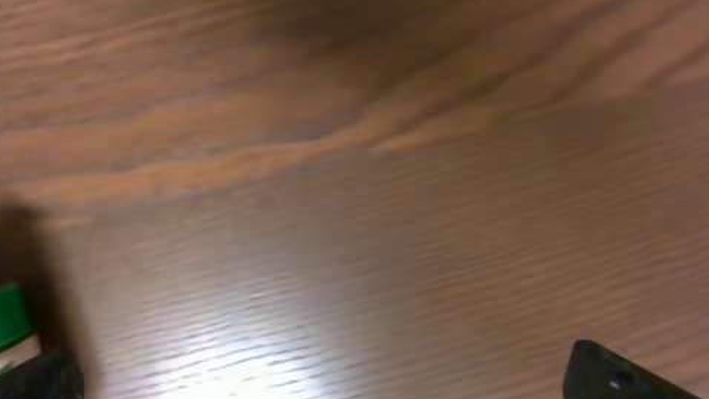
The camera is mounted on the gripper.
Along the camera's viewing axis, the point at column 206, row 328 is 23.4 cm out.
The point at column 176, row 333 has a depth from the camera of 23.3 cm.
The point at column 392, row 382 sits 24.6 cm from the camera.
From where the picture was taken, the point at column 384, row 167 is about 23.9 cm away.
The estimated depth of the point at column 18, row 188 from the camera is 22.0 cm.
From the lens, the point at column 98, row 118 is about 22.3 cm away.
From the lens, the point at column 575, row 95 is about 24.7 cm away.
